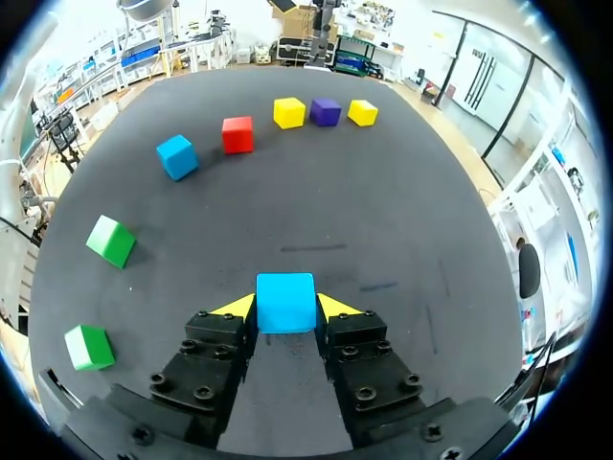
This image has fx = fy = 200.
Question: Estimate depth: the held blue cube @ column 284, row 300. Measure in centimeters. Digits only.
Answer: 9.6

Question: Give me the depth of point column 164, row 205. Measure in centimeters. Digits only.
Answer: 16.0

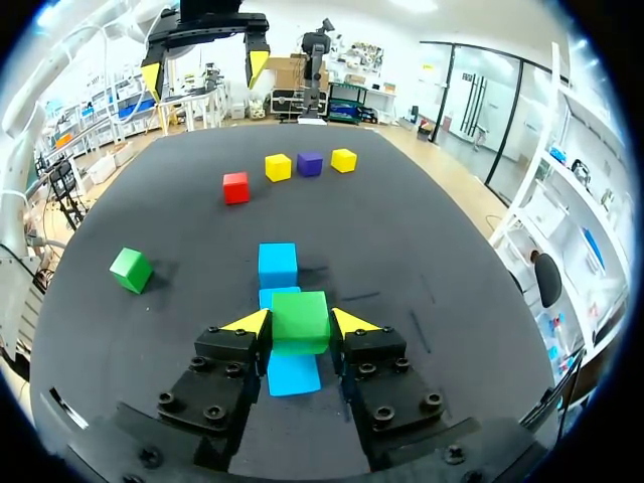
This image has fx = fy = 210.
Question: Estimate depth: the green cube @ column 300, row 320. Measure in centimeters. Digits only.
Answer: 10.4

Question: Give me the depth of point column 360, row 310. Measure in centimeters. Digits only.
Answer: 17.1

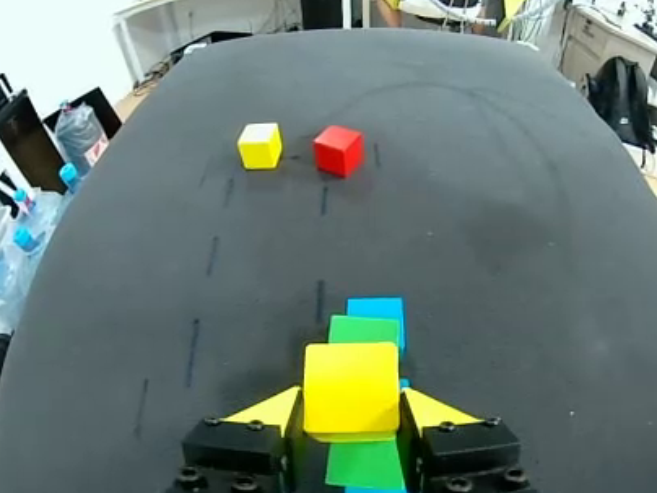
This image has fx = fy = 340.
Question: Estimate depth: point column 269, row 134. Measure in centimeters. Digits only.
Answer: 28.6

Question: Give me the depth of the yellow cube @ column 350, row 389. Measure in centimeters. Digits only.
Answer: 10.0

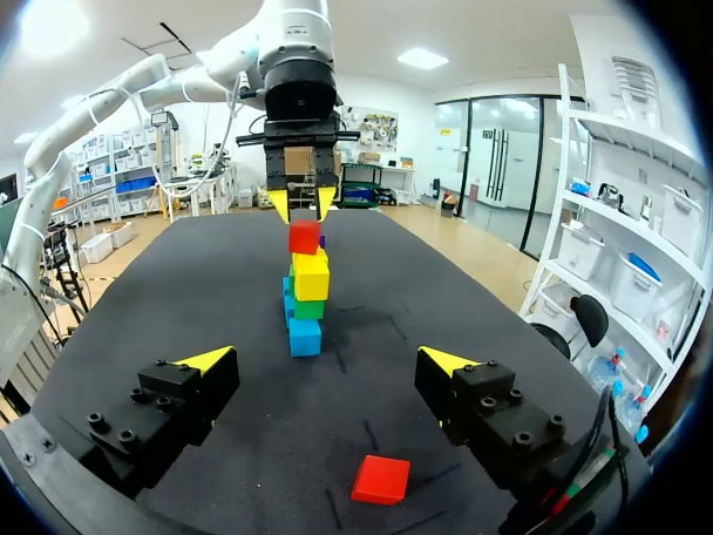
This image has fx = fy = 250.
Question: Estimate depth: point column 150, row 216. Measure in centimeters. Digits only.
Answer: 314.2

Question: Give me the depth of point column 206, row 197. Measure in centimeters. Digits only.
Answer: 310.3

